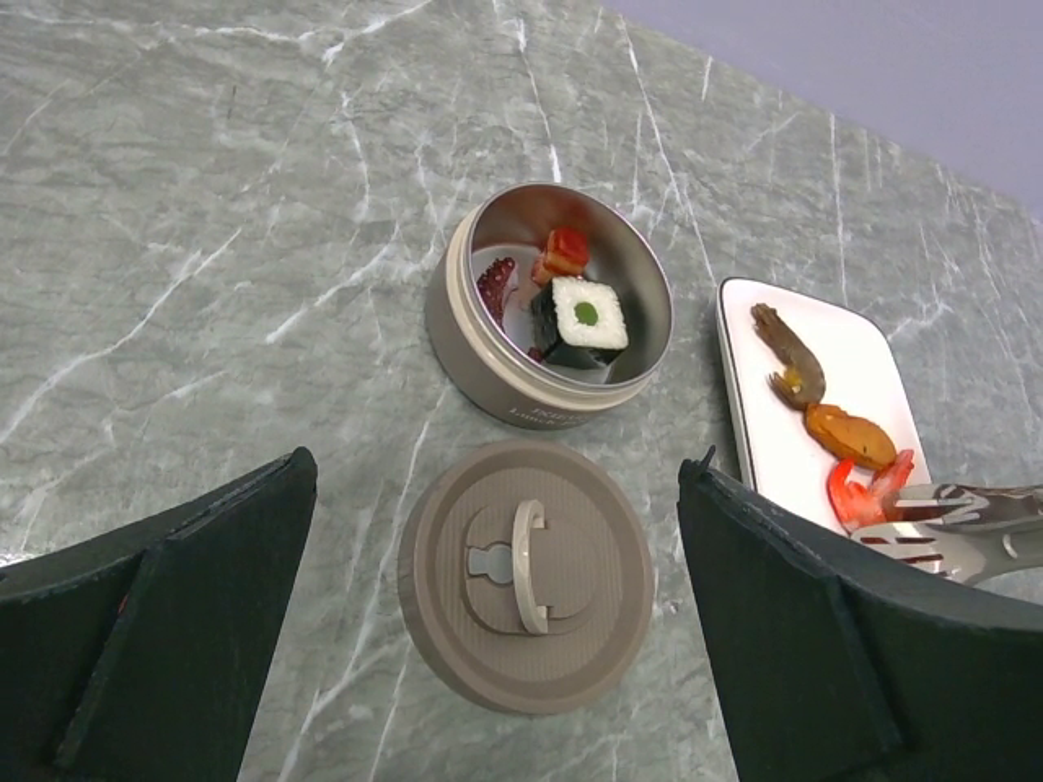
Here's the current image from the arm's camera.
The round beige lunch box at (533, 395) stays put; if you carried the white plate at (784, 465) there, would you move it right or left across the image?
Left.
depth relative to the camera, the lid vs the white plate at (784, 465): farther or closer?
Closer.
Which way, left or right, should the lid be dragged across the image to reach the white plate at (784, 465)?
Right.
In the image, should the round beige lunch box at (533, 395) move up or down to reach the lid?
Down.
